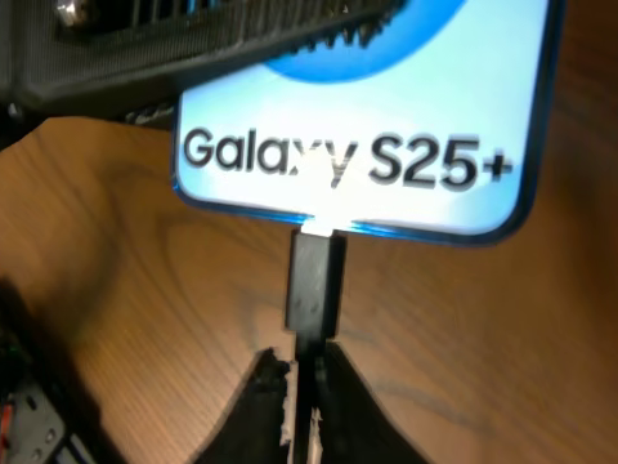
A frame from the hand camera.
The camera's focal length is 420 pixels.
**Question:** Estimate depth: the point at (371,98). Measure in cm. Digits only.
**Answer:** 7.6

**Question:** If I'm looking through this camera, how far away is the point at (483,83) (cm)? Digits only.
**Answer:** 7.1

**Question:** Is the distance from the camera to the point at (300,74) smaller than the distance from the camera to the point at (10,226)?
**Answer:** Yep.

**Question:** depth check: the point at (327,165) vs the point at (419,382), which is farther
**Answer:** point at (419,382)

